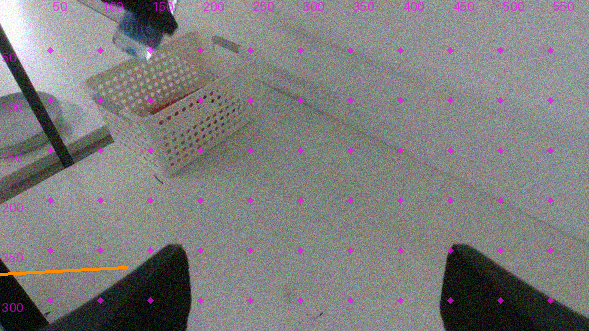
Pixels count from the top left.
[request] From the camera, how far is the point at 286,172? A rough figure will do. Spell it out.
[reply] Seventy-seven centimetres
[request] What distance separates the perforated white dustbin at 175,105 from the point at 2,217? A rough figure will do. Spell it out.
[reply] Thirty-five centimetres
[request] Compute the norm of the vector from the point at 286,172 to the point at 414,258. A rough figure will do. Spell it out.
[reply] Twenty-seven centimetres
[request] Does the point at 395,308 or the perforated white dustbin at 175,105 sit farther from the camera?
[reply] The perforated white dustbin at 175,105
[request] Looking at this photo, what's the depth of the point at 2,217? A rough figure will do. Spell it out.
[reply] Sixty-nine centimetres
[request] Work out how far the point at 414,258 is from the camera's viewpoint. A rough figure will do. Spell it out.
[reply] Sixty-three centimetres
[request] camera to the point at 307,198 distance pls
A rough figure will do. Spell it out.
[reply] Seventy-two centimetres
